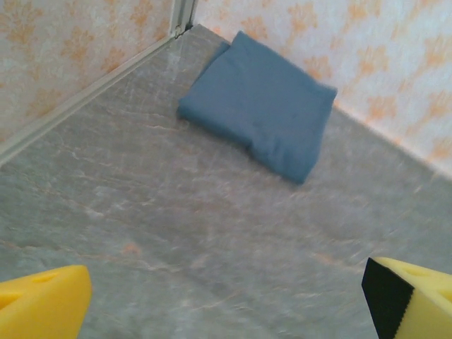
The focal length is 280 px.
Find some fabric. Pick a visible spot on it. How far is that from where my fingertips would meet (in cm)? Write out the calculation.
Where the fingertips would meet: pixel (226, 273), depth: about 9.4 cm
Fabric: pixel (251, 98), depth: about 43.0 cm
Ahead = object depth - fingertip depth = 43.0 - 9.4 = 33.6 cm
Right of the fingertips: about 4.4 cm
Down from the fingertips: about -14.6 cm
Distance = sqrt(ahead^2 + right^2 + down^2) = sqrt(33.6^2 + 4.4^2 + (-14.6)^2) = 36.9 cm
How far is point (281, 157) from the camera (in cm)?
39.3
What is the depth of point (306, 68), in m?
0.535
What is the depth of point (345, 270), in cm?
35.7
